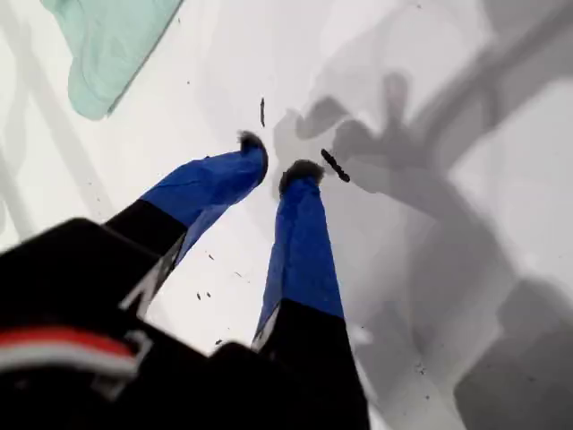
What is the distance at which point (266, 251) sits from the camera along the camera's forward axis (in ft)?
0.69

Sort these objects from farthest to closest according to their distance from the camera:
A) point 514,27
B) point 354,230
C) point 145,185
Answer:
point 145,185 > point 354,230 > point 514,27

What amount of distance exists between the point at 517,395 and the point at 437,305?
38 millimetres

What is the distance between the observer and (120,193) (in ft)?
0.96

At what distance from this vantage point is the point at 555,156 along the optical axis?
0.12 metres

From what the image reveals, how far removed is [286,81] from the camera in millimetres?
175

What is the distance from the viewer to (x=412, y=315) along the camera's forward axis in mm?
168

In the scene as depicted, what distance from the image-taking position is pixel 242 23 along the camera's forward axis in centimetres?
18.2

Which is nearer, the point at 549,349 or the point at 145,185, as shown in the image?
the point at 549,349

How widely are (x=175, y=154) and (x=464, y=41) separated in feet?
0.51

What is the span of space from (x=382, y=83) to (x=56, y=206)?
0.32 meters

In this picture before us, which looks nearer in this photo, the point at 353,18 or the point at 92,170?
the point at 353,18

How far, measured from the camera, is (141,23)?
21.4cm

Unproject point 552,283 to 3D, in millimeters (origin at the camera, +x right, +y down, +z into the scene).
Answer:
(81, 21, 133)

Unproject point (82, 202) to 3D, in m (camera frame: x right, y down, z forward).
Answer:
(-0.152, -0.009, 0.335)

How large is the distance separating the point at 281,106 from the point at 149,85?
0.307ft

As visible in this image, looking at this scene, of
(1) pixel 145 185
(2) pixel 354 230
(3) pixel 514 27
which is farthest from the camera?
(1) pixel 145 185

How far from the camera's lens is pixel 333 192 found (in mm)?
175

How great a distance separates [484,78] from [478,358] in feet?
0.31

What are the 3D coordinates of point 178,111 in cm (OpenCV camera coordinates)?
(-5.4, -5.3, 22.5)

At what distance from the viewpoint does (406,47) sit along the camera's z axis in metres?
0.14

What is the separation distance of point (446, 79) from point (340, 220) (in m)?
0.07

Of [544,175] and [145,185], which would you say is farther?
[145,185]
